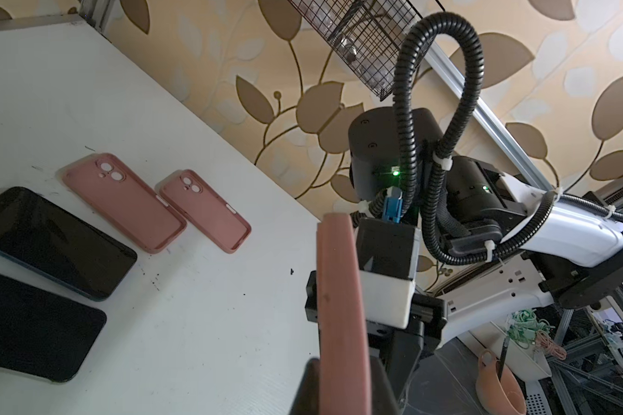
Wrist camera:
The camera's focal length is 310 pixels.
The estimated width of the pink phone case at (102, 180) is 7.3 cm.
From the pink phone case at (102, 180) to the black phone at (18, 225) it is 10.9 cm.
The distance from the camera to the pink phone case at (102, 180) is 43.1 cm.
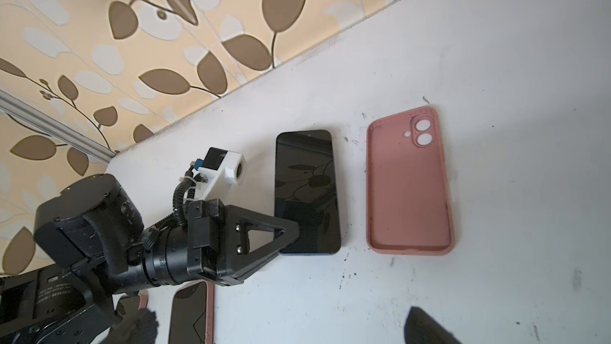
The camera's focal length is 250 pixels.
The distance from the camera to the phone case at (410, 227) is 24.0 cm.
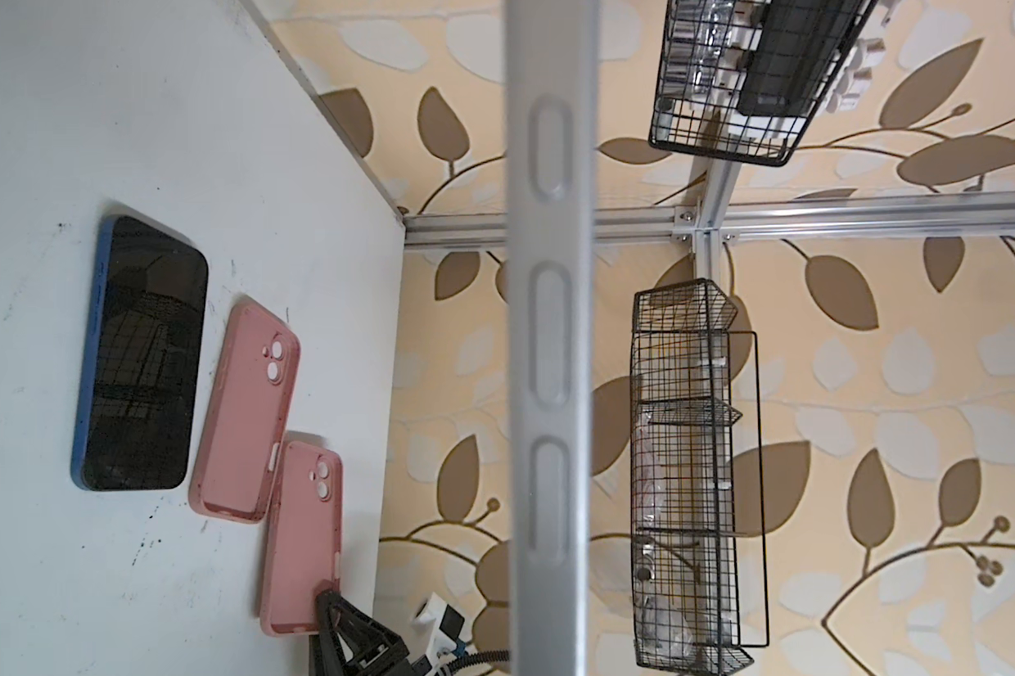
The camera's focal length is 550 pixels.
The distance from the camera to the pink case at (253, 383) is 42.6 cm.
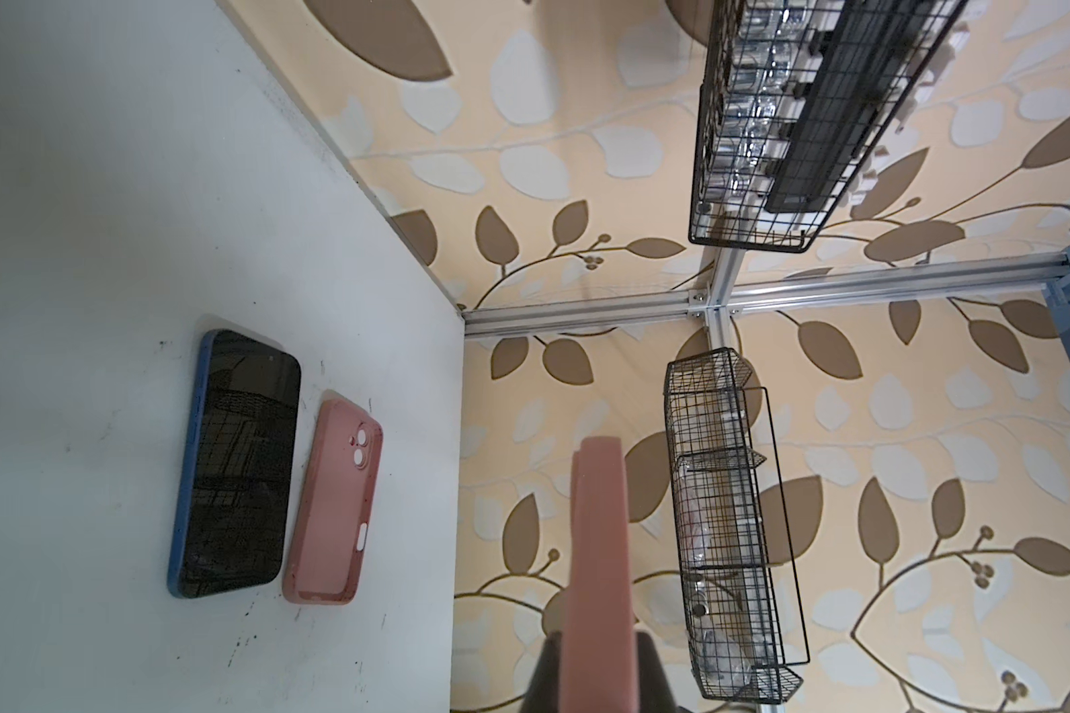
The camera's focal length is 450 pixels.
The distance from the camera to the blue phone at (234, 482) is 27.9 cm.
